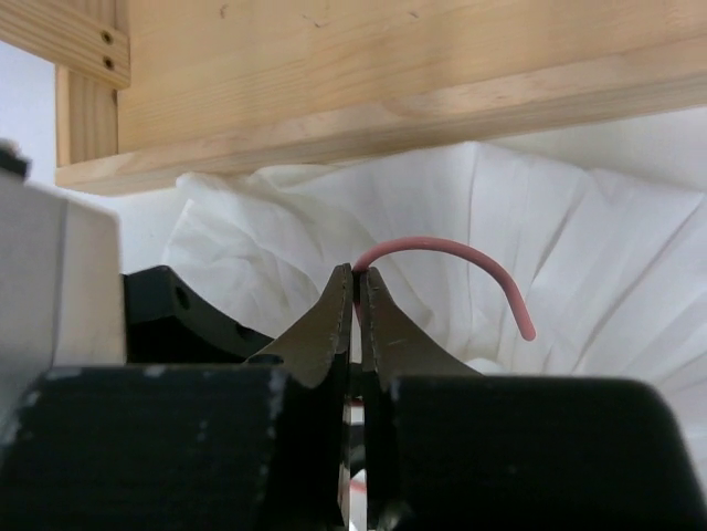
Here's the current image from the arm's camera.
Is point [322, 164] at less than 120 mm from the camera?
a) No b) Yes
a) No
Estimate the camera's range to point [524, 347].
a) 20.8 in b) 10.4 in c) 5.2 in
b) 10.4 in
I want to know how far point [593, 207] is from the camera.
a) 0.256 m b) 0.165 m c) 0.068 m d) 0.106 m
a) 0.256 m
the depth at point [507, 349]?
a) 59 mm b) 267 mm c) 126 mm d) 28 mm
b) 267 mm
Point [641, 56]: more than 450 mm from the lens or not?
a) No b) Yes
a) No
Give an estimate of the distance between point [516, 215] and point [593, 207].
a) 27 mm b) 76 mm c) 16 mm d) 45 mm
d) 45 mm
